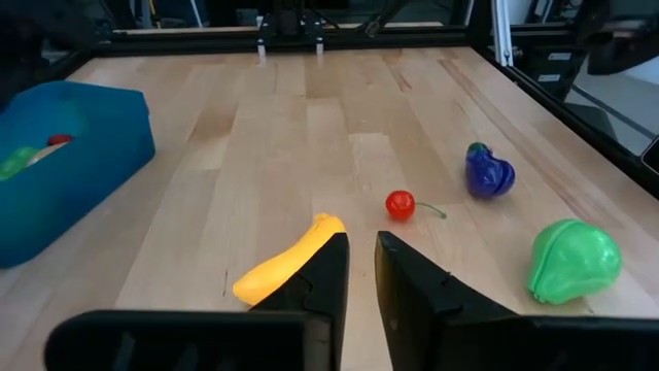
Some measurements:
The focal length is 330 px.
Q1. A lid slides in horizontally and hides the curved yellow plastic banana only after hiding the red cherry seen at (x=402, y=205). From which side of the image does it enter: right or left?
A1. right

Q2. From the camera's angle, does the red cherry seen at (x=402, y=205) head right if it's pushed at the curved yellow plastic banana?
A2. no

